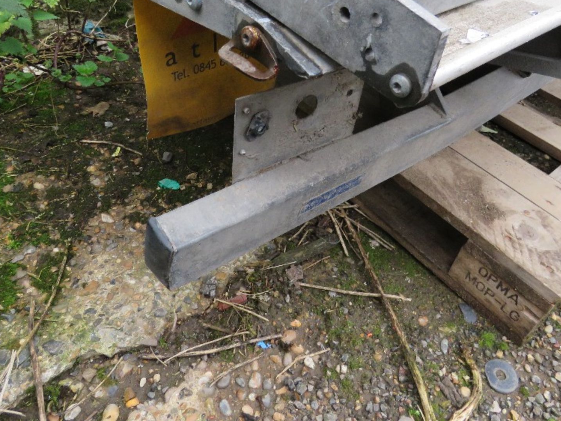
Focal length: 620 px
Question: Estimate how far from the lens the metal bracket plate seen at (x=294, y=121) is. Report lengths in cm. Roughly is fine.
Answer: Along the camera's viewing axis, the metal bracket plate seen at (x=294, y=121) is 87 centimeters out.

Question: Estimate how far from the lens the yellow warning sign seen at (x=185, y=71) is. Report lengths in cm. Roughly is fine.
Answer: Along the camera's viewing axis, the yellow warning sign seen at (x=185, y=71) is 115 centimeters out.

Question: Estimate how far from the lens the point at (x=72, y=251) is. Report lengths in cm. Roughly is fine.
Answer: Along the camera's viewing axis, the point at (x=72, y=251) is 115 centimeters out.

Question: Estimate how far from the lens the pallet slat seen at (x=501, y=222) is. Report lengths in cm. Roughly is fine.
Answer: Along the camera's viewing axis, the pallet slat seen at (x=501, y=222) is 115 centimeters out.

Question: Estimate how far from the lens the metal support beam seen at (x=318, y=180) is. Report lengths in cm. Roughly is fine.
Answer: Along the camera's viewing axis, the metal support beam seen at (x=318, y=180) is 86 centimeters out.

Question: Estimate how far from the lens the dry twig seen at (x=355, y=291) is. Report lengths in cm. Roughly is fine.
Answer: Along the camera's viewing axis, the dry twig seen at (x=355, y=291) is 120 centimeters out.

